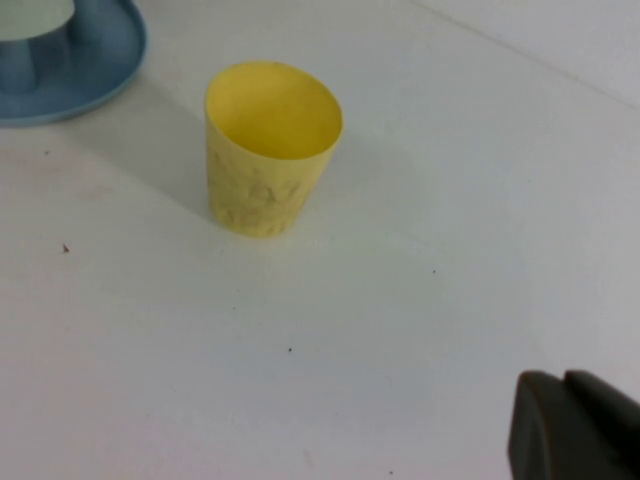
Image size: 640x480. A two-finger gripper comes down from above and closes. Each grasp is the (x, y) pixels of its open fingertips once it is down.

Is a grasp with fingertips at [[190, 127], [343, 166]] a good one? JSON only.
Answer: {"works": true}

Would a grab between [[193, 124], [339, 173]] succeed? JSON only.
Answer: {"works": true}

